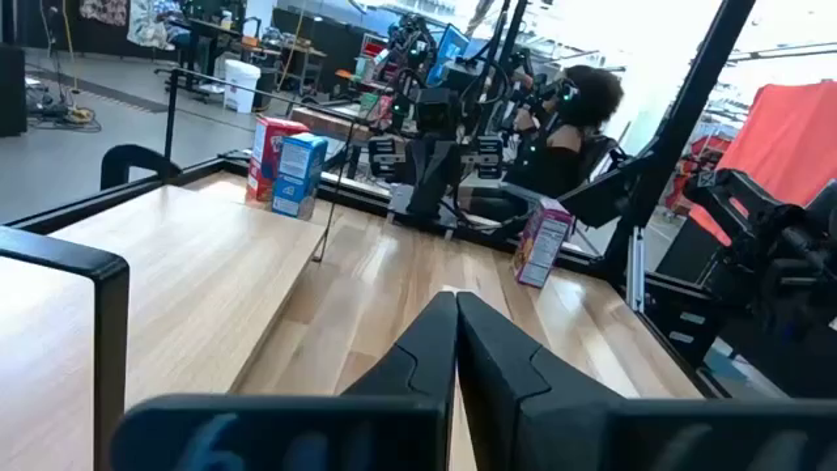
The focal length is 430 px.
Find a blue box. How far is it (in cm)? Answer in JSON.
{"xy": [304, 145], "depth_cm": 58.1}
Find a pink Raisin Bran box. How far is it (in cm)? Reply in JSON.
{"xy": [551, 221], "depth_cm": 61.5}
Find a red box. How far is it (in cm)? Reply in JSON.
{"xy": [275, 128], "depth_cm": 62.8}
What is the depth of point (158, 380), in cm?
24.1
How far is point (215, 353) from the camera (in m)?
0.274
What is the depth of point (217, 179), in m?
0.698
